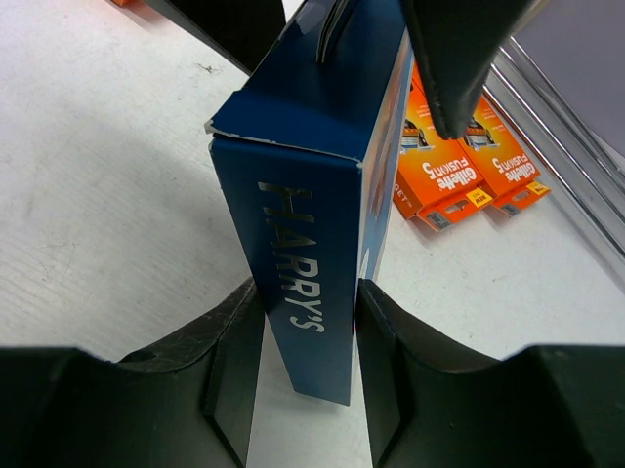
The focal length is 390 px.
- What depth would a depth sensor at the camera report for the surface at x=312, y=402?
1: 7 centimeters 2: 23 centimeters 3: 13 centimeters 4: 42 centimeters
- 2: 23 centimeters
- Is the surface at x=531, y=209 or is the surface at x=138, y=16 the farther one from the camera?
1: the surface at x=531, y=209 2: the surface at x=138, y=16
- 1: the surface at x=531, y=209
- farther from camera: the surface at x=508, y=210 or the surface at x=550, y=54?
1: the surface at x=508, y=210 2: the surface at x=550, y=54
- 2: the surface at x=550, y=54
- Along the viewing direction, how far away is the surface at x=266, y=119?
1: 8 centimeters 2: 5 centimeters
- 1: 8 centimeters
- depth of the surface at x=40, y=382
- 3 centimeters
